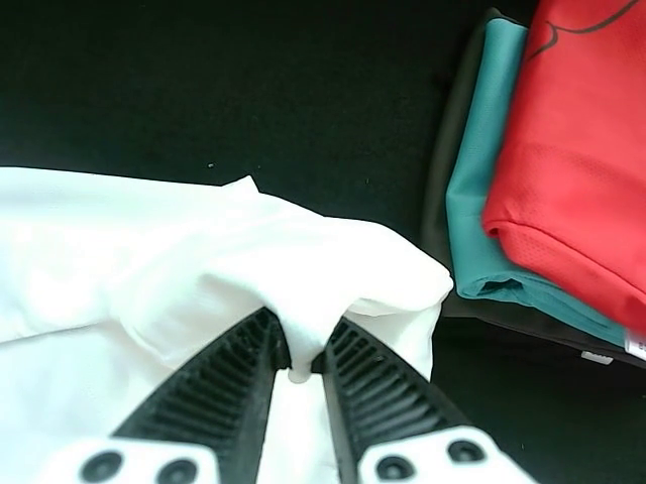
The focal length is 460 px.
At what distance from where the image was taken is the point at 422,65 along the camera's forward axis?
24.0 centimetres

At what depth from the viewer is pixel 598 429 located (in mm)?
223

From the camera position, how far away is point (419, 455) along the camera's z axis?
7.4cm

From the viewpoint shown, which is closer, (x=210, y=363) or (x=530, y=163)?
(x=210, y=363)

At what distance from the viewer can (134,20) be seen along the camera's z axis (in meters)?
0.23

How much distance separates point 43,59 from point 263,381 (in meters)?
0.21

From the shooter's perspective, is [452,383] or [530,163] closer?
[530,163]

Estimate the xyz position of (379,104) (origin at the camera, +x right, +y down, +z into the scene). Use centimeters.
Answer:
(3.1, -6.8, 23.5)

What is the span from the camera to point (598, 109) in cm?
18.7

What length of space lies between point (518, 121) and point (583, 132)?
2.4 cm

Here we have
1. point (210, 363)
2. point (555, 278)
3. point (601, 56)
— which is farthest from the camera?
point (601, 56)

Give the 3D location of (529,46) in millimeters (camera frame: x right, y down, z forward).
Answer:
(96, -86, 210)

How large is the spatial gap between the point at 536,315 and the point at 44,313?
197 millimetres

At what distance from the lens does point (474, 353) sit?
8.79 inches

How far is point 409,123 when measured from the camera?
0.23 meters

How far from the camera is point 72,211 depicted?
17.9 cm

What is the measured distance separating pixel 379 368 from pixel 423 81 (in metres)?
0.18

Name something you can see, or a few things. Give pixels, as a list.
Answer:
- teal shirt (475, 202)
